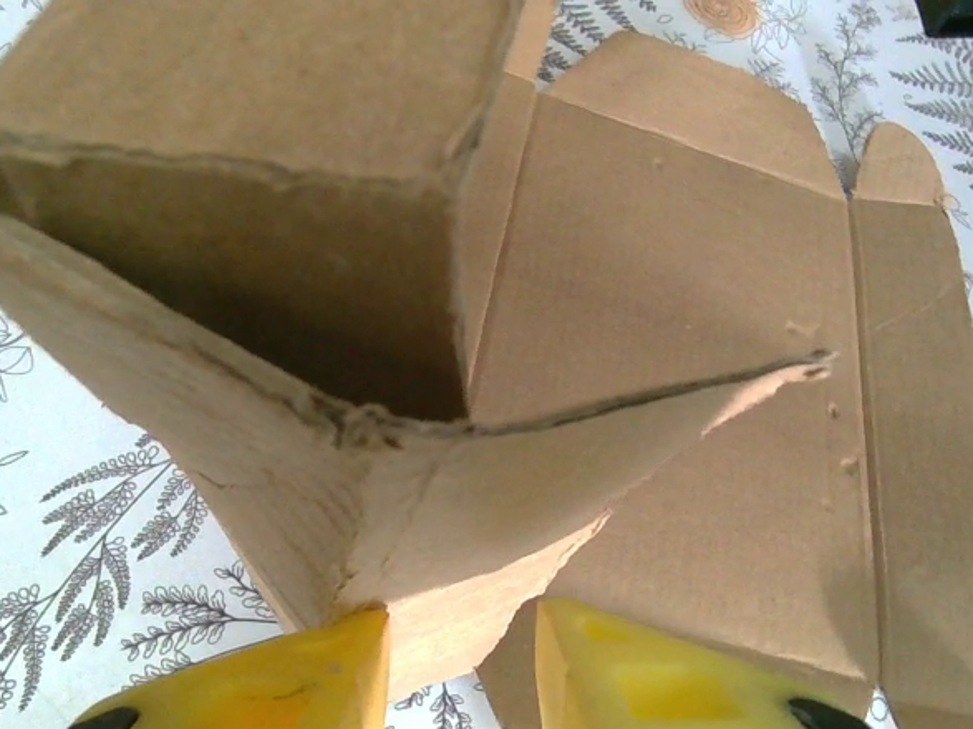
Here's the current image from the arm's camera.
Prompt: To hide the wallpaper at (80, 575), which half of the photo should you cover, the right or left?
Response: Left

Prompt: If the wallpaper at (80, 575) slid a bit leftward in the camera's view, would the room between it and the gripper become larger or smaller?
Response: Larger

